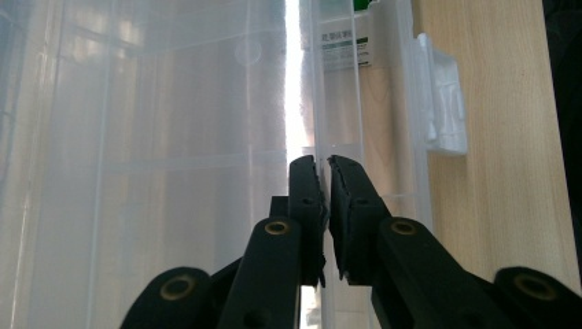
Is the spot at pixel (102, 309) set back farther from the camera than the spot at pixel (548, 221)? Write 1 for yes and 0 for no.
1
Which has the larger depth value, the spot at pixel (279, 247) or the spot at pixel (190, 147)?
The spot at pixel (190, 147) is deeper.
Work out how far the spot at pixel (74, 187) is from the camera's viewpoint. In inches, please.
I'd estimate 11 inches.
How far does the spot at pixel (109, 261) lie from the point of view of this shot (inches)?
The depth is 10 inches.
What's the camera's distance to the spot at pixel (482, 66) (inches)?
I'd say 10 inches.
